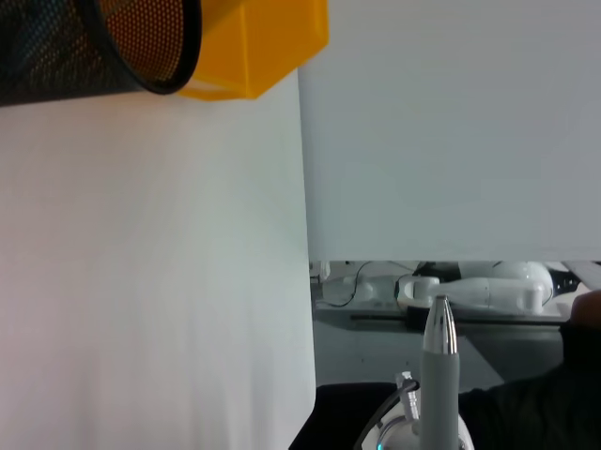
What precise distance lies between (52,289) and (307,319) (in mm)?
480

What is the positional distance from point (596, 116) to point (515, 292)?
129.7 cm

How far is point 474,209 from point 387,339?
57.31 inches

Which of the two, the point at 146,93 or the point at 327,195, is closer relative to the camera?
the point at 146,93

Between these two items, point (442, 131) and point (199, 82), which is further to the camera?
point (442, 131)

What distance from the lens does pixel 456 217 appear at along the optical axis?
73.0 centimetres

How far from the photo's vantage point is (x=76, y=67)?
213 millimetres

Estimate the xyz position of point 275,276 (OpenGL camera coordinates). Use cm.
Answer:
(-2.1, -5.5, -64.4)

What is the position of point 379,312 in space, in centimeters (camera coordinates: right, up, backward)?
(31.5, -31.4, -210.3)

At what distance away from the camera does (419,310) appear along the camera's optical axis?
205.9cm

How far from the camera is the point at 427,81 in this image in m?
0.713

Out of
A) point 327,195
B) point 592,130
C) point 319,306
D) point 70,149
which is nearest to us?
point 70,149

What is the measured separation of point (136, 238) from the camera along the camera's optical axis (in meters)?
0.387

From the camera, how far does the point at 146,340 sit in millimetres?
397

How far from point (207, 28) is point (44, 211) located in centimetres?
12.9

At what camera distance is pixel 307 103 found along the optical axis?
2.510 feet

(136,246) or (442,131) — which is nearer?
(136,246)

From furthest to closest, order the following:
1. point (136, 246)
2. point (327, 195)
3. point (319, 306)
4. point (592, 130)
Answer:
point (319, 306), point (327, 195), point (592, 130), point (136, 246)

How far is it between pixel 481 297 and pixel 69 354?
1.725m

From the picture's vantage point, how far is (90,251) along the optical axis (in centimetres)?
34.3

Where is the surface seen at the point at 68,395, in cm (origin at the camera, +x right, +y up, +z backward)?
(-12.6, -9.4, -32.3)

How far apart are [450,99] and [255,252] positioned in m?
0.318

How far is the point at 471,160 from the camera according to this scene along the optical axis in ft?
2.335
